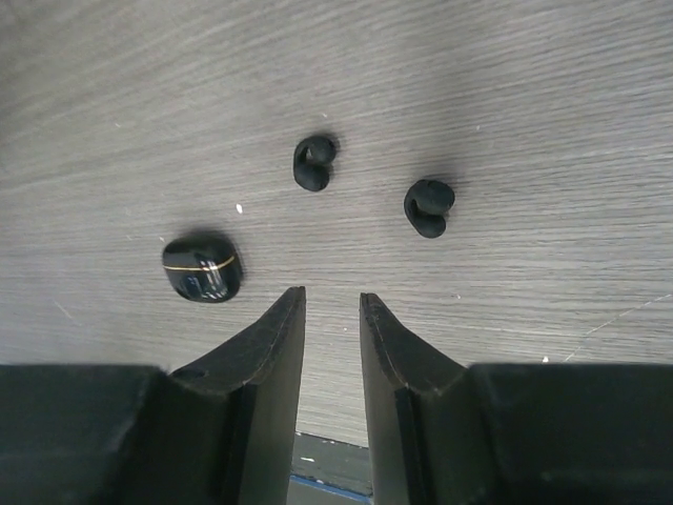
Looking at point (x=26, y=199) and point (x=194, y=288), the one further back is point (x=26, y=199).
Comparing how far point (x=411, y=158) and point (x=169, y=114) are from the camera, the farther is point (x=169, y=114).
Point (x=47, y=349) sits 46.5 centimeters from the camera.
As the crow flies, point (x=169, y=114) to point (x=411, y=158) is 14.1 centimeters.
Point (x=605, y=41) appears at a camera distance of 13.8 centimeters.
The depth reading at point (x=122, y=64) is 22.9 centimeters.
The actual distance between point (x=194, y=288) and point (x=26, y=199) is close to 19.7 centimeters.
